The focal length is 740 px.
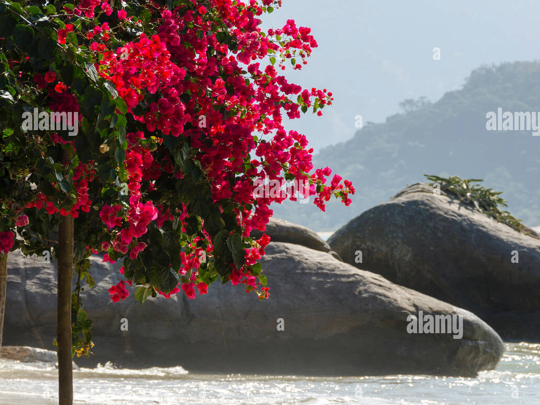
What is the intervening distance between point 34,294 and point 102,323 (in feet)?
3.30

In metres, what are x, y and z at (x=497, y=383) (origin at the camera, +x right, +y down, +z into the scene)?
(3.03, 2.41, 9.75)

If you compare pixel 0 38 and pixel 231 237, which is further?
pixel 231 237

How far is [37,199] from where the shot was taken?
138 inches

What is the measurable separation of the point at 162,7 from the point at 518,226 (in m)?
12.1

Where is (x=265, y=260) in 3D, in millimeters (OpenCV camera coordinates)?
(-65, 804, 10288)

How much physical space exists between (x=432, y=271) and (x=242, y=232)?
10068mm

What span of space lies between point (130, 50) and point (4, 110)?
57cm

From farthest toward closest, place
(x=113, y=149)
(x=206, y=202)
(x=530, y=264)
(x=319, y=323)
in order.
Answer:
(x=530, y=264), (x=319, y=323), (x=206, y=202), (x=113, y=149)

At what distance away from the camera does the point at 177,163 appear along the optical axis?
3.62 metres

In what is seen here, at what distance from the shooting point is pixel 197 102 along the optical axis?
150 inches

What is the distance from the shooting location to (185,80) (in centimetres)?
376

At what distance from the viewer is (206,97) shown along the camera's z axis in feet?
12.5

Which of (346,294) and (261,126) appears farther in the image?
(346,294)

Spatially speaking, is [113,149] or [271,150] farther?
[271,150]

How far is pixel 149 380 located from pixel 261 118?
556cm

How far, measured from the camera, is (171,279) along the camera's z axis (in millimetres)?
3786

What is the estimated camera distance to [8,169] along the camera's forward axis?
3.82 metres

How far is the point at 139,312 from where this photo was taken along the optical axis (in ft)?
32.6

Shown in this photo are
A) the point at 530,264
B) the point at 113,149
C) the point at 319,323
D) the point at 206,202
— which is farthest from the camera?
the point at 530,264

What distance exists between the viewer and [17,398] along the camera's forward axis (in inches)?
289

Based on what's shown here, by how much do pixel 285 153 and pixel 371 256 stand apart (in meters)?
10.1

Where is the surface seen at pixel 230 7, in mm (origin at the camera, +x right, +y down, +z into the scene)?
(-217, -1068, 4060)
